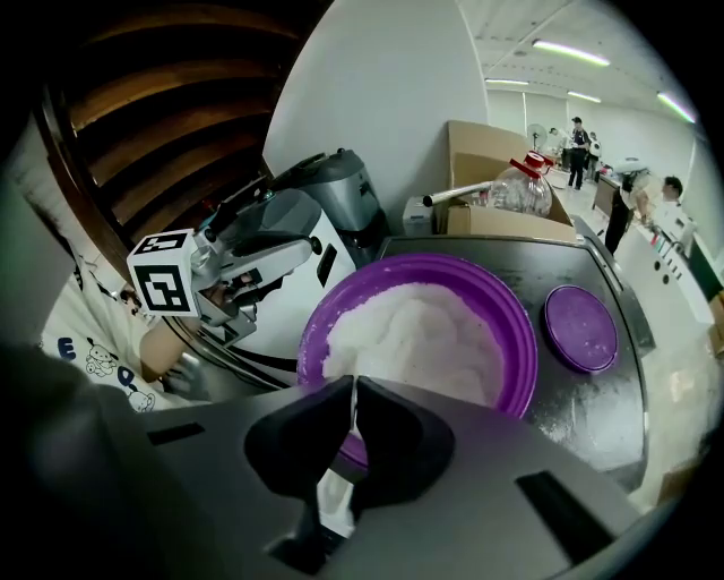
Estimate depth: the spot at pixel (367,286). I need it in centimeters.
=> 16.4 cm
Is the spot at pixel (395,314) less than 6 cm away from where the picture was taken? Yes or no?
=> No
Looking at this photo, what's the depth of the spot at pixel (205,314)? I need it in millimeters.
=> 143 mm
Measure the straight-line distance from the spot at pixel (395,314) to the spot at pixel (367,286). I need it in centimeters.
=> 3.8 cm
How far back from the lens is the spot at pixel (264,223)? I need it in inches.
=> 12.3 in
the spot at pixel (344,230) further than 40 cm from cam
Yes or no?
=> Yes
